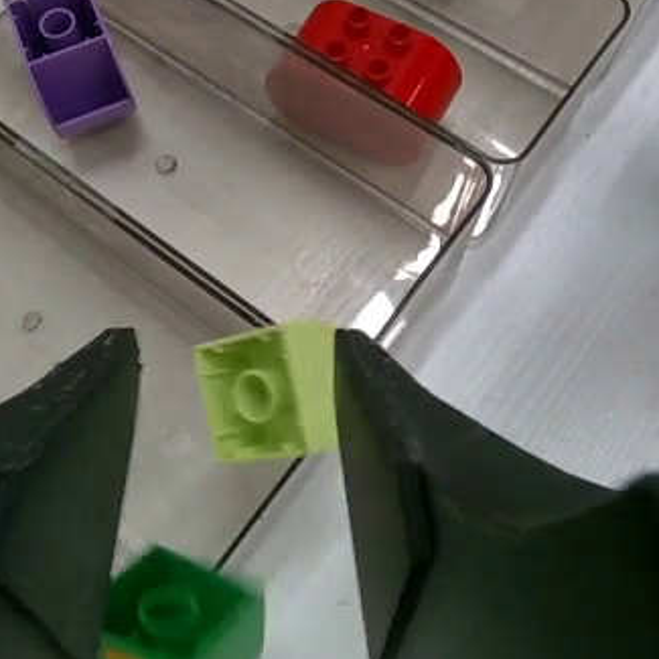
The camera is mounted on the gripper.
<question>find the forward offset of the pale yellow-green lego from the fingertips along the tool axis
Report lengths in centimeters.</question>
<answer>Roughly 1.5 cm</answer>
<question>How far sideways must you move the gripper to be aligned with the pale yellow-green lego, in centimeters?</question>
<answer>Right 0.7 cm</answer>
